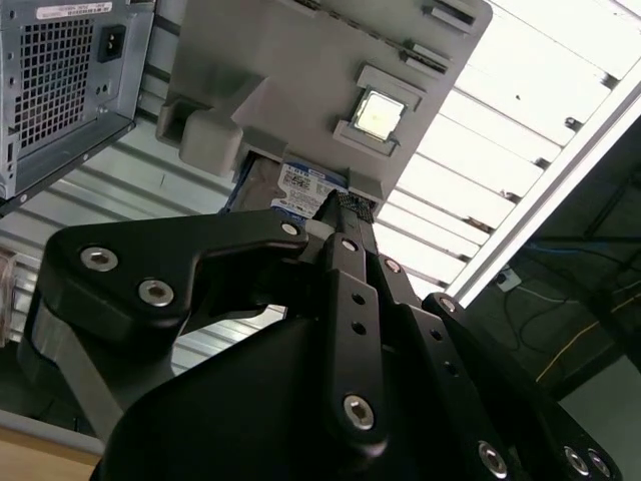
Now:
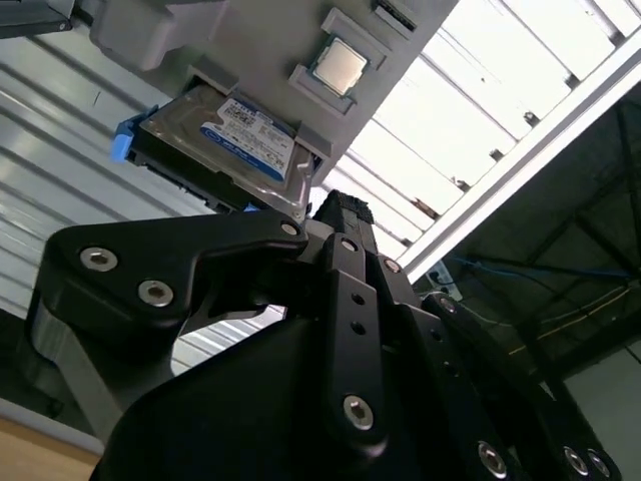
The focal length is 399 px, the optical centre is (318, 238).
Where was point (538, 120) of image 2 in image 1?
[580, 124]
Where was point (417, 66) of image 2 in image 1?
[454, 101]
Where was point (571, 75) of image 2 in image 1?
[608, 75]
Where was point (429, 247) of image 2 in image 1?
[488, 259]
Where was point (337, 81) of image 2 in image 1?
[377, 128]
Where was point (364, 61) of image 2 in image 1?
[400, 106]
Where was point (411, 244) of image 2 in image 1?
[469, 259]
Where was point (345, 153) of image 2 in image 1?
[395, 189]
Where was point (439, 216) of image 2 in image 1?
[493, 230]
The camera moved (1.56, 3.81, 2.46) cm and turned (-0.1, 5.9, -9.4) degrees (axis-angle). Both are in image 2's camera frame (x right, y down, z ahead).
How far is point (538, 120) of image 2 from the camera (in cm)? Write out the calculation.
Match in image 1: (580, 124)
Lens distortion: small
With the camera's turn undone = (580, 124) rotated by (0.1, -5.9, 9.4) degrees = (539, 169)
Parallax in y = 169 - 120 = 49 px
Pixels from centre = 169 - 238 = -69 px
Depth = (focal length * move down - pixels from centre * move ahead) / parallax = (399 * 3.81 - (-69) * 2.46) / 49 = (1520.19 - (-169.74)) / 49 = 1689.93 / 49 = 34.5 cm
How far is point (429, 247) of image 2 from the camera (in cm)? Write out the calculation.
Match in image 1: (488, 259)
Lens distortion: small
With the camera's turn undone = (488, 259) rotated by (0.1, -5.9, 9.4) degrees = (436, 281)
Parallax in y = 281 - 247 = 34 px
Pixels from centre = 281 - 238 = 43 px
Depth = (focal length * move down - pixels from centre * move ahead) / parallax = (399 * 3.81 - 43 * 2.46) / 34 = (1520.19 - 105.78) / 34 = 1414.41 / 34 = 41.6 cm
